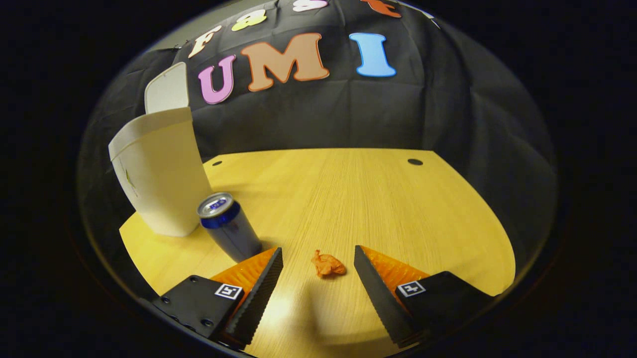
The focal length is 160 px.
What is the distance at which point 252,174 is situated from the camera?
528 mm

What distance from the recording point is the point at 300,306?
0.152 metres

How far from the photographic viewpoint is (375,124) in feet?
1.997

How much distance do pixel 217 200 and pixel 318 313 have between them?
19.3cm

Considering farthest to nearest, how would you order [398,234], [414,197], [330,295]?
1. [414,197]
2. [398,234]
3. [330,295]

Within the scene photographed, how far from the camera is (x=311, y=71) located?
50.5cm

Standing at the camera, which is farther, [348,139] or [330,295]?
[348,139]

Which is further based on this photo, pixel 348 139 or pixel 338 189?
pixel 348 139

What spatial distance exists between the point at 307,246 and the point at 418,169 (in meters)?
0.444

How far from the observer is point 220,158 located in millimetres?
782

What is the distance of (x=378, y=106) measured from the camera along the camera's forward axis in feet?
1.823

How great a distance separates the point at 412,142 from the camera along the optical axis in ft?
2.021

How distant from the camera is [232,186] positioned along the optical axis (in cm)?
45.8

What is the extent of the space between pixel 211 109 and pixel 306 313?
41.04 inches

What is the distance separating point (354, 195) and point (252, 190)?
0.264 meters

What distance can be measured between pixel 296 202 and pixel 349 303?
0.832ft

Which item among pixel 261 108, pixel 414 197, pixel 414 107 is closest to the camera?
pixel 414 197

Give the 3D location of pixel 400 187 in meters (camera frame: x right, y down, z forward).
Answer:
(0.216, -0.023, 0.366)

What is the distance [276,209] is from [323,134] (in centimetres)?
51.0

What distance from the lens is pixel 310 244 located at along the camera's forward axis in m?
0.246

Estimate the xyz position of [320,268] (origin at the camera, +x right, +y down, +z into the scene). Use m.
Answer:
(0.009, 0.103, 0.187)

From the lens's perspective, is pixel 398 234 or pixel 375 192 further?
pixel 375 192

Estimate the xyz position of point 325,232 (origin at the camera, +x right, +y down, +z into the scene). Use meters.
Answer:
(0.020, 0.070, 0.265)
